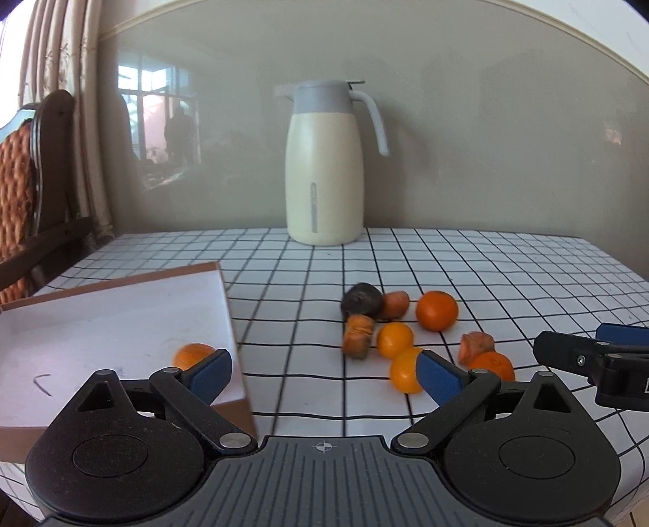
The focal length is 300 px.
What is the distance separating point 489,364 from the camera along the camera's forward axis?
0.627ft

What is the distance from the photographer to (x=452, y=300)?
10.87 inches

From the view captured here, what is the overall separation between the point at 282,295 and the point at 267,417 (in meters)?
0.18

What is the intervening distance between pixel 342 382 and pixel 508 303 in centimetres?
23.5

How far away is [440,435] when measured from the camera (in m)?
0.06

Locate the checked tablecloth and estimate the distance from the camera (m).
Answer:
[507, 276], 0.387 m

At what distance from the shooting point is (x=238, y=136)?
551 millimetres

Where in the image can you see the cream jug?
(324, 162)

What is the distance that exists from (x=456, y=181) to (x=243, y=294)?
47.9cm

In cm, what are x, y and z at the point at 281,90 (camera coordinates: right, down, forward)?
(-8.5, -37.6, 50.8)

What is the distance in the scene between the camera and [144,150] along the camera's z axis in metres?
0.56

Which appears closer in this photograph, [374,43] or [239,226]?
[374,43]

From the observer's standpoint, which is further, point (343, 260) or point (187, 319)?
point (343, 260)

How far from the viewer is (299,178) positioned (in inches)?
17.87

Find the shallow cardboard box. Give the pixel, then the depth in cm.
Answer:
[121,324], 28.2 cm

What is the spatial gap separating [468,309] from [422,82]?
458 millimetres

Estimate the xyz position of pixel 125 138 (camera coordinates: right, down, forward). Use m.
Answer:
(-0.472, -0.338, 0.547)

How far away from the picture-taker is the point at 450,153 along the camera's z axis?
0.54 m

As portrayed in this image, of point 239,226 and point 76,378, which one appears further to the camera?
point 239,226

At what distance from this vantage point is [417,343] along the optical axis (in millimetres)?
267
